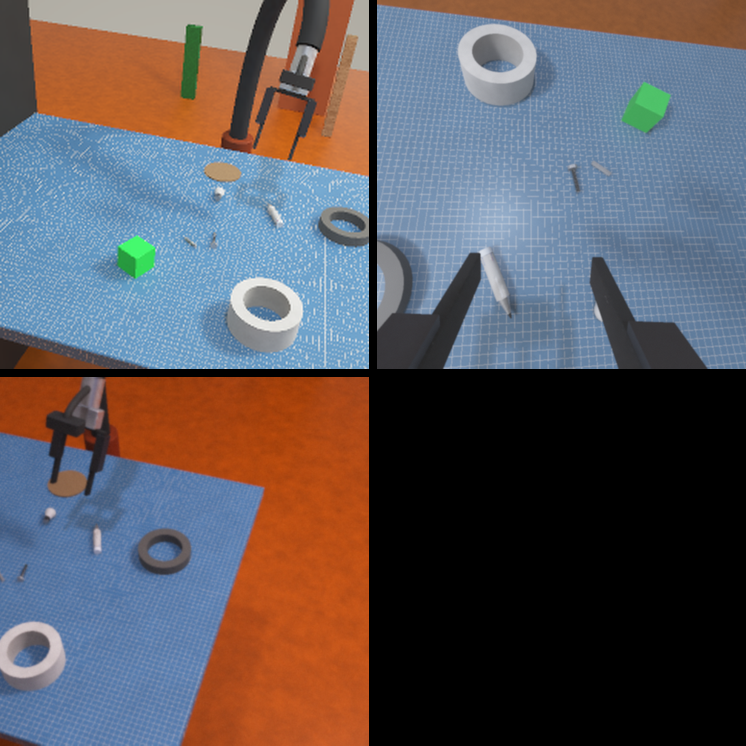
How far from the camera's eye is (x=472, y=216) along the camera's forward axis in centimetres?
28.6

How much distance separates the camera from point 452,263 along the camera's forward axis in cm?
26.3

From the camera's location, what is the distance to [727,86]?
1.571 feet

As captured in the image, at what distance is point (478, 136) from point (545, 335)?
0.282 m

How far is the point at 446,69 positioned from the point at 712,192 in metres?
0.482

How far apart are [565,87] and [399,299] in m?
0.383

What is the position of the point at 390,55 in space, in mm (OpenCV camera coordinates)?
(-279, -211, 335)

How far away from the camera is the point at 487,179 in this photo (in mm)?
307

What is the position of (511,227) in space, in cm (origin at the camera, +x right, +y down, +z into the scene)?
(-6.9, 5.9, 29.3)

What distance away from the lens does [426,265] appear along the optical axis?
256 mm

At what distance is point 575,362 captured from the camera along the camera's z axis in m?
0.262

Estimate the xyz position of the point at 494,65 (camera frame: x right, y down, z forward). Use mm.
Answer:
(-116, -206, 373)

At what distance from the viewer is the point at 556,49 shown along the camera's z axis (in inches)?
16.33

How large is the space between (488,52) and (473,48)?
40 millimetres

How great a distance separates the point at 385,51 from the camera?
13.22 inches

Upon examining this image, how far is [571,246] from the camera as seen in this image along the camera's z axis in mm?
304
